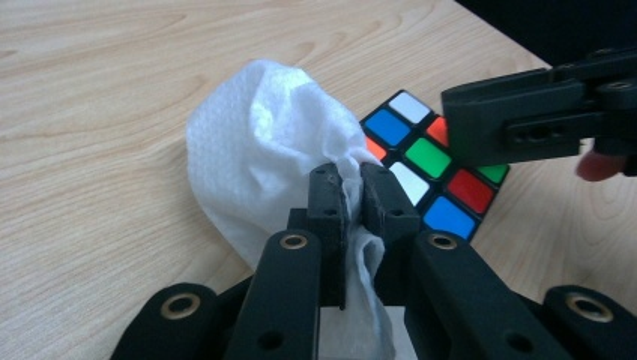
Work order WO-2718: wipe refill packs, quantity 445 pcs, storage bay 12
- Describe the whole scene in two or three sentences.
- A black gripper pinches a crumpled white tissue or cloth above a light wood-grain surface. Behind it lies a puzzle cube with coloured squares, partly covered by the cloth and by another dark mechanical part reaching in from the right. A bit of what looks like a fingertip shows at the right edge, and the top right corner is dark.
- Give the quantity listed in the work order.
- 445 pcs
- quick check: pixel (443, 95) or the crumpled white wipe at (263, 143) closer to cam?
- Of pixel (443, 95) and the crumpled white wipe at (263, 143), the camera is closer to the crumpled white wipe at (263, 143).
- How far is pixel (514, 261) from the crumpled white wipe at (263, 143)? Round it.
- A straight line from pixel (514, 261) to the crumpled white wipe at (263, 143) would be 15cm long.
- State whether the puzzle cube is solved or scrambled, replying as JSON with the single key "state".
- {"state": "scrambled"}
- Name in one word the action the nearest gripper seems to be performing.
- Grasping
